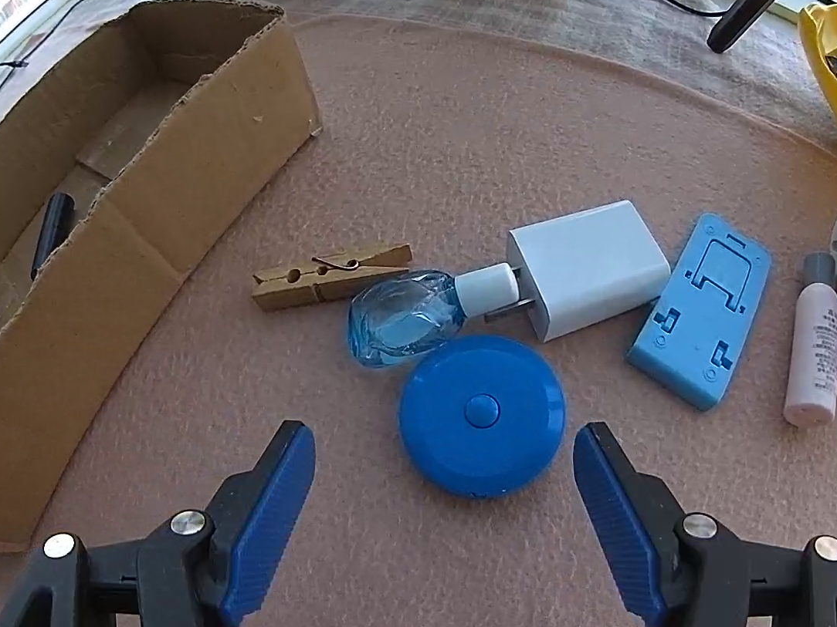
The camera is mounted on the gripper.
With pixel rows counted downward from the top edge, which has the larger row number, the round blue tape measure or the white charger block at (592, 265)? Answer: the round blue tape measure
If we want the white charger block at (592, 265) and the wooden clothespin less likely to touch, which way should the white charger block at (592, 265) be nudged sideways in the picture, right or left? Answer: right
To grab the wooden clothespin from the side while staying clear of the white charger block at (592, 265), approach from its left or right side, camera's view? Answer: left
